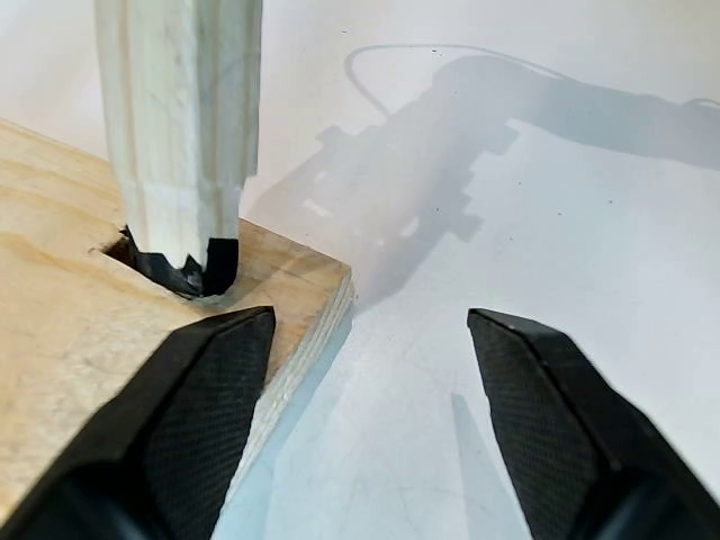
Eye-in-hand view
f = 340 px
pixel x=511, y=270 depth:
5.6 inches.
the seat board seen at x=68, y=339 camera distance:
3.4 inches.
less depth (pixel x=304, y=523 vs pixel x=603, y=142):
Pixel x=304, y=523.
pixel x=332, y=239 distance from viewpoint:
5.9 inches.
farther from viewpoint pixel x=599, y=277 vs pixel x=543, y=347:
Pixel x=599, y=277.
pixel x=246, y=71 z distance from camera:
3.1 inches.
